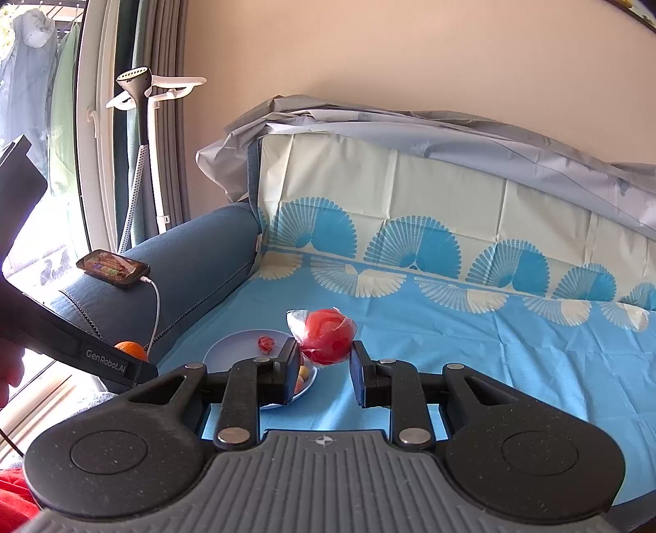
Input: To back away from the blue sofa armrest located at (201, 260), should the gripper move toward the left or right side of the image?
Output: right
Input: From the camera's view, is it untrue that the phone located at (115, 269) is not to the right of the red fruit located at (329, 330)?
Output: no
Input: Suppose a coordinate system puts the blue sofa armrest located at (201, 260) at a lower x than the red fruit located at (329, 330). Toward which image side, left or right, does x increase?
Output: right
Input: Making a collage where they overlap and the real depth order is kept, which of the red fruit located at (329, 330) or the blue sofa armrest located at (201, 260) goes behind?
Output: the blue sofa armrest
